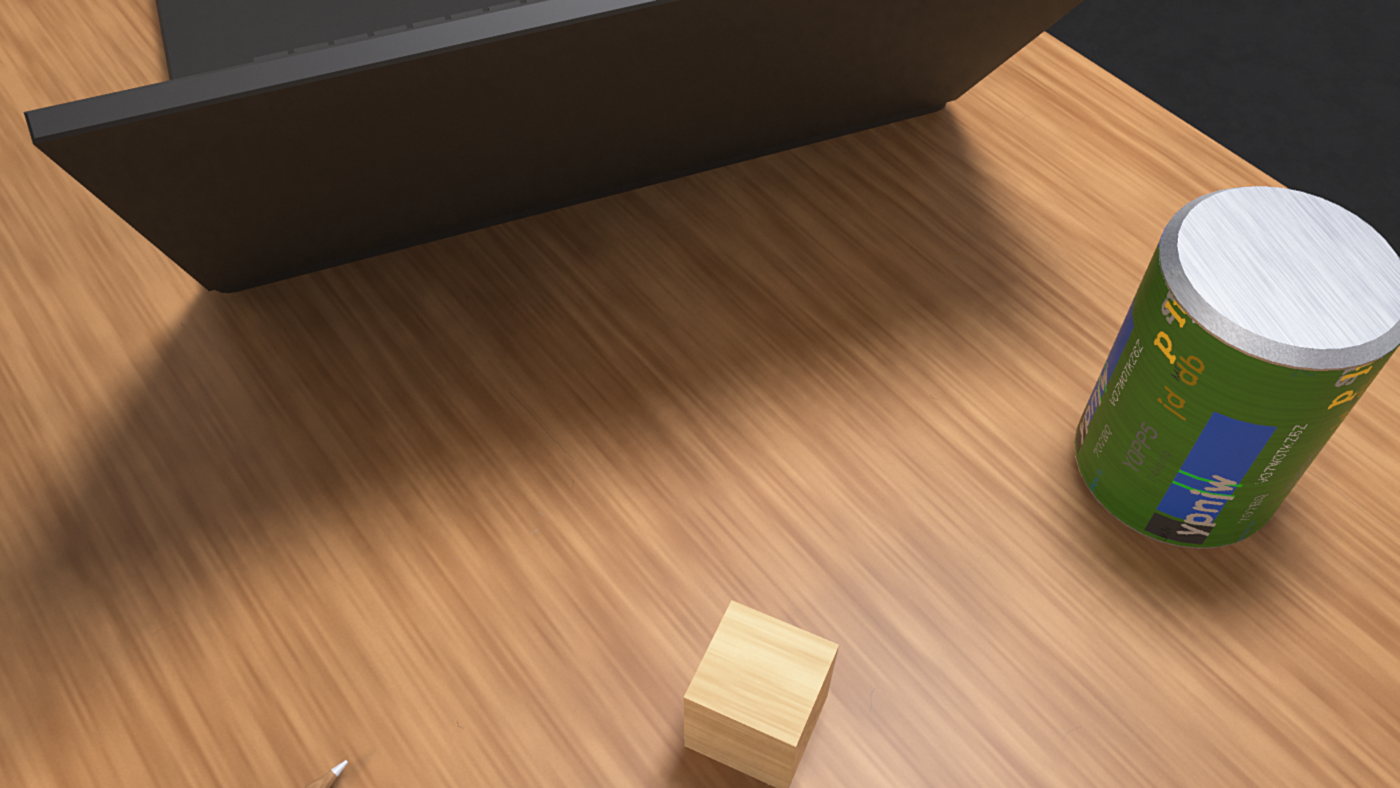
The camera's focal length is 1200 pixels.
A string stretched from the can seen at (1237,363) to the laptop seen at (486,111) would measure 233 mm.
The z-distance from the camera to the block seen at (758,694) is 349 mm.
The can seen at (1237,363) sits 346 mm from the camera.
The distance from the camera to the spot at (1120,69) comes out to 1996 mm.
